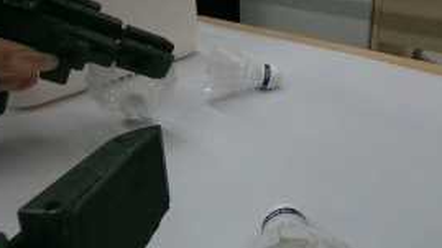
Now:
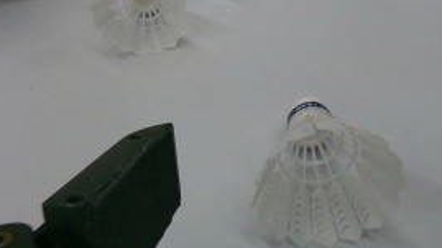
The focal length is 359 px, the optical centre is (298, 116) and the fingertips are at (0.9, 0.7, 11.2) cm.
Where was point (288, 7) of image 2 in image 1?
[271, 115]
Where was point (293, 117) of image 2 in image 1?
[267, 223]
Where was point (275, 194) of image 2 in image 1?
out of view
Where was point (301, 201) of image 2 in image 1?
out of view
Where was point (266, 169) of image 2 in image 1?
out of view
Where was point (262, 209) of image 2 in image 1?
out of view
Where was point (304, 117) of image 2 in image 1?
[277, 224]
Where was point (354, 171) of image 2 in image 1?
out of view
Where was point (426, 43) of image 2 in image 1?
[405, 146]
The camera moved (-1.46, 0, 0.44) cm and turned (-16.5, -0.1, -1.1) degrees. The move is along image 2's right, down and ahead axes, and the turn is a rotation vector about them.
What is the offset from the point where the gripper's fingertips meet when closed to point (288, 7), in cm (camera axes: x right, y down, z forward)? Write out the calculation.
Same point in image 1: (271, 115)
Lens distortion: small
Without the rotation = (271, 115) rotated by (16.5, 0.1, 1.1) degrees = (272, 8)
Shift in x = 272 - 288 = -16 px
Pixels from centre = 272 - 298 = -26 px
Depth = (focal length × move right - pixels from centre × move ahead) / shift = (359 × (-1.46) - (-26) × 0.44) / (-16) = (-524.14 - (-11.44)) / (-16) = -512.7 / (-16) = 32.0 cm
Right of the camera = (x - centre x) × depth / focal length = (288 - 298) × 32.0 / 359 = -0.9 cm
Down from the camera = (y - centre y) × depth / focal length = (7 - 116) × 32.0 / 359 = -9.7 cm
From the fingertips = (right, down, depth) - fingertips = (-0.9, -9.7, 32.0) - (0.9, 0.7, 11.2) = (-1.8, -10.4, 20.8) cm
If I closed now, would that point be between the fingertips? no
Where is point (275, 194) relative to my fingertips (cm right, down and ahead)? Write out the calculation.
Same point in image 1: out of view, so can't triangulate
Estimated depth ≈ 16.8 cm
Right of the camera = (x - centre x) × depth / focal length = (275 - 298) × 16.8 / 359 = -1.1 cm
Down from the camera = (y - centre y) × depth / focal length = (194 - 116) × 16.8 / 359 = 3.7 cm
From the fingertips = (right, down, depth) - fingertips = (-1.1, 3.7, 16.8) - (0.9, 0.7, 11.2) = (-2.0, 3.0, 5.6) cm
If I closed now, would that point be between the fingertips? no
